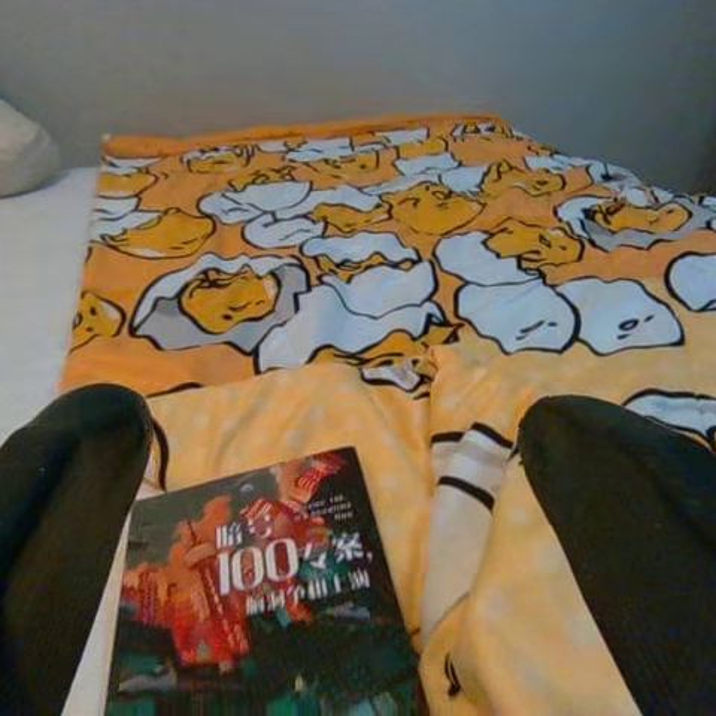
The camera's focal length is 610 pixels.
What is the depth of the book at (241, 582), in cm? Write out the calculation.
Physical size ≈ 14.2 cm
Opposite edges: (122, 584), (391, 580)
Size in pixels = √((391 - 122)² + (584 - 580)²) = 269 px
Distance from the camera = focal length × physical size / size in pixels = 610 × 14.2 / 269 = 32.2 cm
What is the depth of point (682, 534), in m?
0.067
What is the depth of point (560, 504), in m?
0.096
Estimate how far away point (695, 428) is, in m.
0.396
